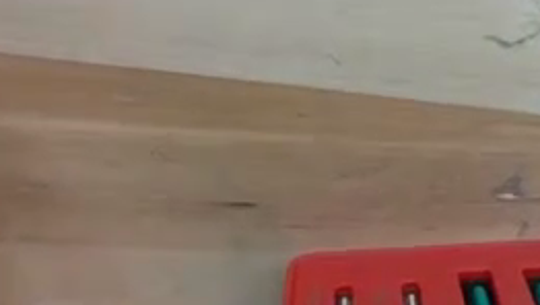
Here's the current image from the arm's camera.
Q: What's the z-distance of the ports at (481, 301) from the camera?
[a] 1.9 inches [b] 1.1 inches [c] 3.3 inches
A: c
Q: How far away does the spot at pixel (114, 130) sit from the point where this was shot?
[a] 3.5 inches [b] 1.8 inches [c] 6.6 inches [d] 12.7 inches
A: a
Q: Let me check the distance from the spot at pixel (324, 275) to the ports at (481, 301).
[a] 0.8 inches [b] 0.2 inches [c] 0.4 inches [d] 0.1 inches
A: a
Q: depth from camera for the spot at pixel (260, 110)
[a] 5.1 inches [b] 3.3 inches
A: b
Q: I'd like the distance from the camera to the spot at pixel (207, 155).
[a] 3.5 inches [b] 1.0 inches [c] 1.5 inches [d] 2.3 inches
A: a
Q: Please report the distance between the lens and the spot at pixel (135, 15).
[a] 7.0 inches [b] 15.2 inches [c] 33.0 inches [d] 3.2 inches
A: d
